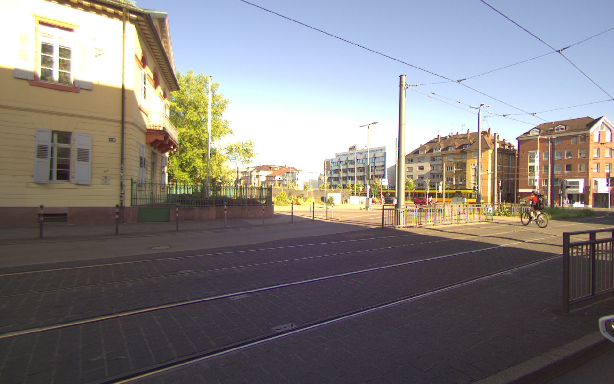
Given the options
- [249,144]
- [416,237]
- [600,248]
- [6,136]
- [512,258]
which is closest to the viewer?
[600,248]

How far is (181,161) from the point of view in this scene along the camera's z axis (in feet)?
184

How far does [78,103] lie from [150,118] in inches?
178

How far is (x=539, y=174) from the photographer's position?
7878 cm

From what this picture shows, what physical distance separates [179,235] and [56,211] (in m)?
6.37

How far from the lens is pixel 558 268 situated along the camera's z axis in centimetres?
617

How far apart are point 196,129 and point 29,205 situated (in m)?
40.5

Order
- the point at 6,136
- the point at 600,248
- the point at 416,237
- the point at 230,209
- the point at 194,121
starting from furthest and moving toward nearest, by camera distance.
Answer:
1. the point at 194,121
2. the point at 230,209
3. the point at 6,136
4. the point at 416,237
5. the point at 600,248

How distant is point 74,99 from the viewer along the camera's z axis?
12887 mm

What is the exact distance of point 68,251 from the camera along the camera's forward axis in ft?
24.5

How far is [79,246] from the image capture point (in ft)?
26.9

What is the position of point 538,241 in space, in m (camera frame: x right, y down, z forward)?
(7.00, 1.39, 9.61)

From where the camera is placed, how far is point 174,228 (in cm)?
1201

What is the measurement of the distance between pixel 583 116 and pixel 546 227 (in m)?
84.4

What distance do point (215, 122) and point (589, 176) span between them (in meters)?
82.1

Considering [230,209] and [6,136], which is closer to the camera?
[6,136]

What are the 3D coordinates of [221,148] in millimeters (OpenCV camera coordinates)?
(-16342, -8153, 58225)

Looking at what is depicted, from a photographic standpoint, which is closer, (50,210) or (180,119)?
(50,210)

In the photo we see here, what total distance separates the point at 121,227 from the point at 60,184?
131 inches

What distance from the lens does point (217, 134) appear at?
51530mm

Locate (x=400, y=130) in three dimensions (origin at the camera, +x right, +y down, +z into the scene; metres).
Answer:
(3.97, -2.69, 13.74)

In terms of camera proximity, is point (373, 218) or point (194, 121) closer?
point (373, 218)

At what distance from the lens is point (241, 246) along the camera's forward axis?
807cm
